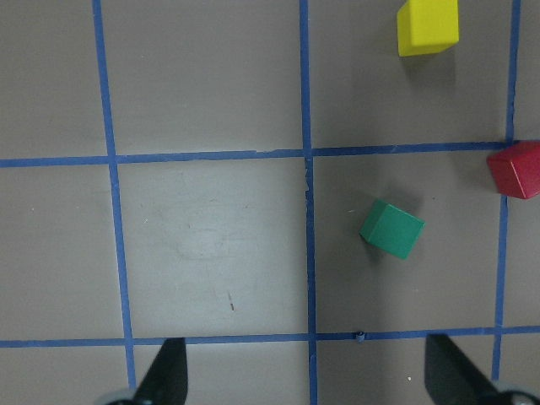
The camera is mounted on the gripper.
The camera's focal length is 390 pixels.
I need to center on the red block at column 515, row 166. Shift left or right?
To bring the tool in line with the red block at column 515, row 166, nudge it right.
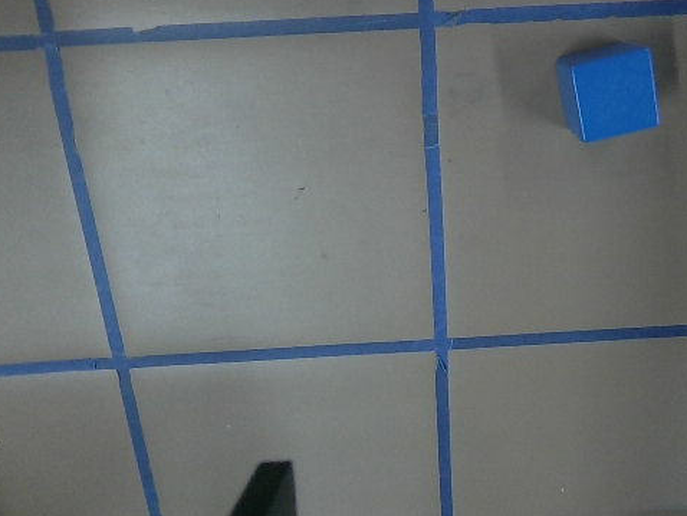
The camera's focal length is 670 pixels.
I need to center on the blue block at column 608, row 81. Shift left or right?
To bring the tool in line with the blue block at column 608, row 81, nudge it right.
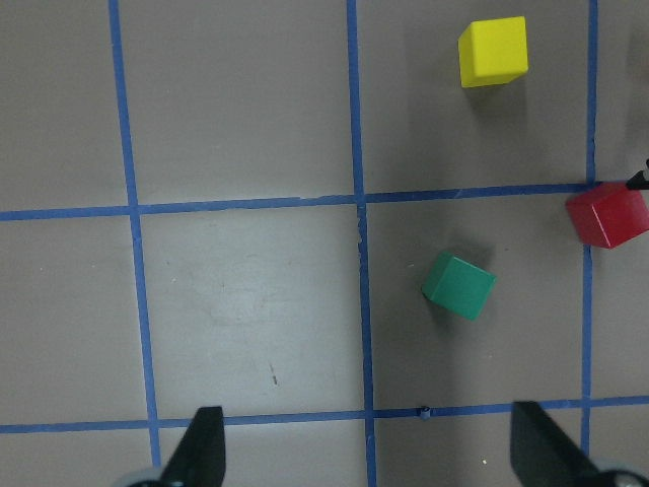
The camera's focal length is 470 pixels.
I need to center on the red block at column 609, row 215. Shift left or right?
To bring the tool in line with the red block at column 609, row 215, nudge it right.
